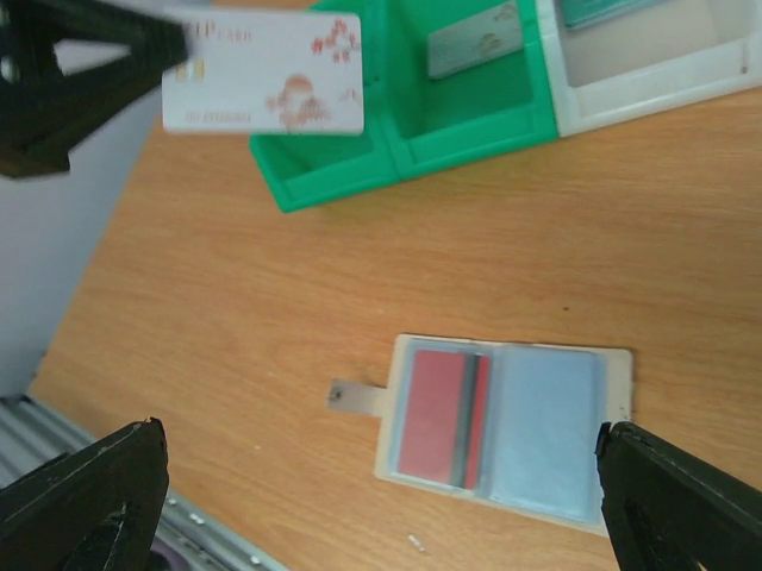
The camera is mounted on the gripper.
Operator: Compute the displacement from the fingertips to the grey card at (474,39) in the end-effector frame. Measure in mm.
Robot: 82 millimetres to the right, 86 millimetres up and 395 millimetres forward, relative to the hand.
Operator: Compute the displacement from the fingertips to the white open tray at (649,83) in the end-effector frame. Measure in mm.
Robot: 167 millimetres to the right, 58 millimetres up and 246 millimetres forward, relative to the hand.
Operator: Compute the displacement from the fingertips to the green two-compartment tray at (405,131) in the end-effector frame. Measure in mm.
Robot: 18 millimetres to the right, 19 millimetres up and 311 millimetres forward, relative to the hand.
Operator: How far should I advance the hand so its fingertips are level with the pale blue card at (542,426) in mm?
Robot: I'd say 147 millimetres.
Operator: Along the tool's pointing axis, how far past the tip is the card holder at (511,349) in mm?
Robot: Still 190 millimetres.
Operator: Does reaching the pale blue card at (542,426) mean moving the hand left or right?
Robot: right
